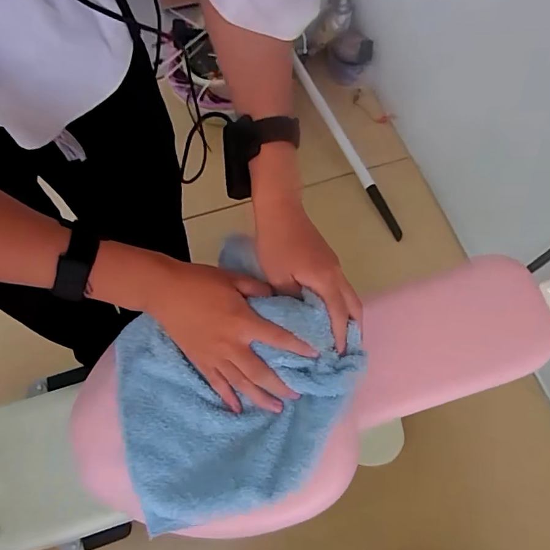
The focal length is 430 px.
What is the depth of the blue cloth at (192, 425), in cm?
39.8
